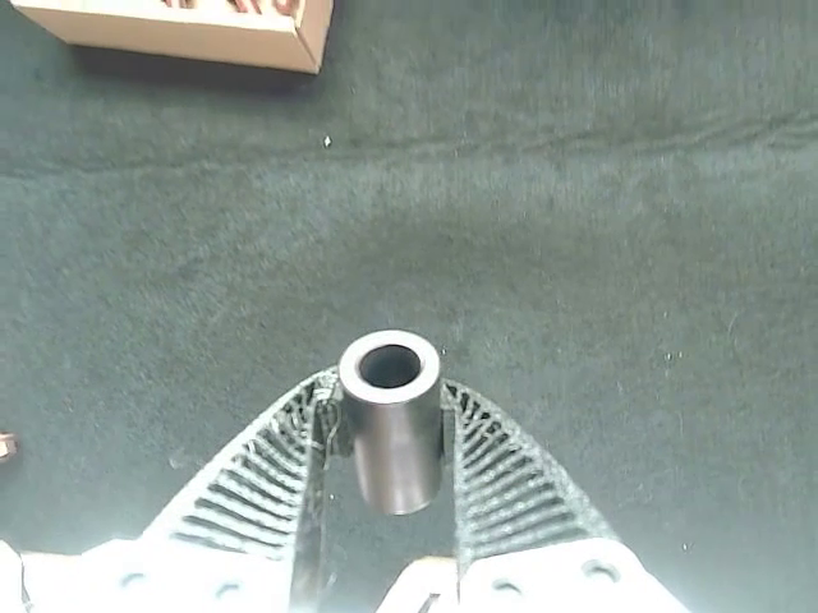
How wide does the dark grey sleeve at column 390, row 427 measure? Give it in centimeters. -> 2.1 cm.
Measure longest side of the dark grey sleeve at column 390, row 427. Give it in centimeters. -> 4.3 cm.
What distance separates the dark grey sleeve at column 390, row 427 from the camera? Give it in centimeters. -> 11.5 cm.
